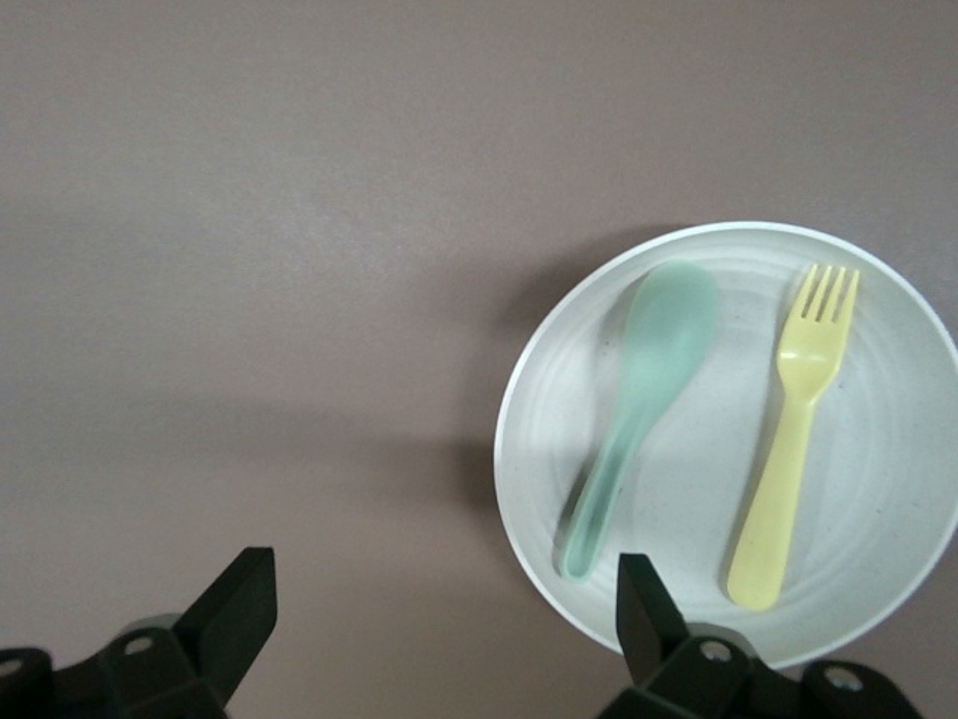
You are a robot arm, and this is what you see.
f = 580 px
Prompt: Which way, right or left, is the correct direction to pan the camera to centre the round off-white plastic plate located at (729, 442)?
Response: right

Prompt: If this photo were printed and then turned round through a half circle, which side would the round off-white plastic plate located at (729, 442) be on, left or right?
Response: left

